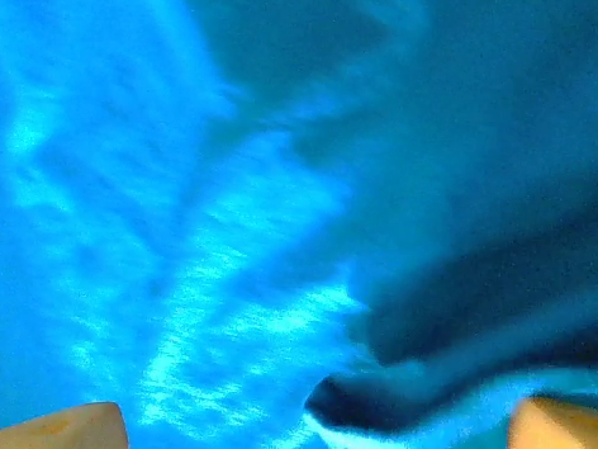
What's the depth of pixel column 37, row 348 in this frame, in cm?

25.9 centimeters.

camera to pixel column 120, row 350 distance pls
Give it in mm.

209 millimeters.

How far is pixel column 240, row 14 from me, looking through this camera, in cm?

11.7 centimeters.

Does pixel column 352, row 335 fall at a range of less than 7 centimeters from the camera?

No.

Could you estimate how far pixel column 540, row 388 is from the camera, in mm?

96 millimeters.

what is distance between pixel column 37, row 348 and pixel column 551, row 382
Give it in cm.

25.1 centimeters.

